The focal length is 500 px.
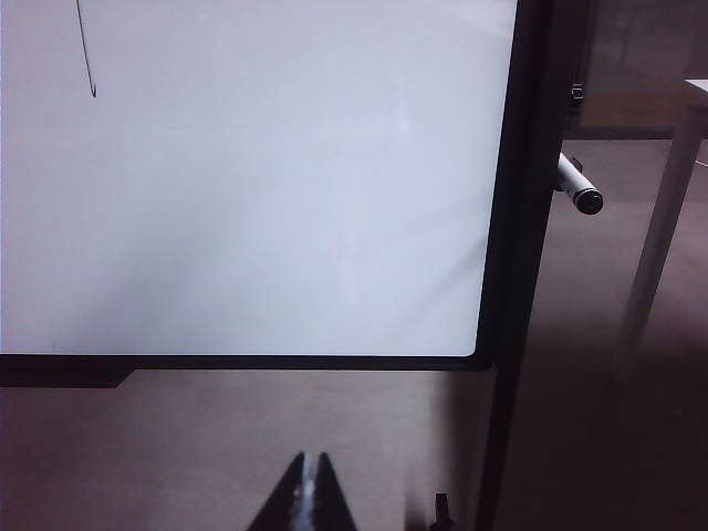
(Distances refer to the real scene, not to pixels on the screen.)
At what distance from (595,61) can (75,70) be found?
2.94 metres

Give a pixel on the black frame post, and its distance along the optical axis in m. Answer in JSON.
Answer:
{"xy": [521, 221], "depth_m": 0.366}

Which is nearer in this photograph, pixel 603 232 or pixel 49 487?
pixel 49 487

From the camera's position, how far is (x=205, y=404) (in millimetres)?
1381

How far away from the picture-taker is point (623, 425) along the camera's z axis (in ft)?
4.12

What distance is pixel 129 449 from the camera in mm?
1260

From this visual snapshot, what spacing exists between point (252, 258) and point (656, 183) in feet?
8.81

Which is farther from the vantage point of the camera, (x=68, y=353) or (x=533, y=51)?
(x=68, y=353)

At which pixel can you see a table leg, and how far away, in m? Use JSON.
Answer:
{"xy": [663, 221], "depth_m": 1.158}

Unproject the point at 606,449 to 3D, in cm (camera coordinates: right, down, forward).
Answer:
(58.3, 43.9, 119.6)

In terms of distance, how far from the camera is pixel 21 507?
1.13 m

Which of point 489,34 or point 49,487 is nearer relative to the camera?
point 489,34

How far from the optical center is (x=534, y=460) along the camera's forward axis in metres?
1.18

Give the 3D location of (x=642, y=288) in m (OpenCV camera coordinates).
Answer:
(0.703, 0.060, 1.262)

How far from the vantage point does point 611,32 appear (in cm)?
263.2

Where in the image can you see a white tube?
(578, 186)

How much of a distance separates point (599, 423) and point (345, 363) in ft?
3.47

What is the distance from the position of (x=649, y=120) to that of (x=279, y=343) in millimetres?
3087

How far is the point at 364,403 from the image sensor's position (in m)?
1.35

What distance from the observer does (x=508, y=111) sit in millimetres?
340
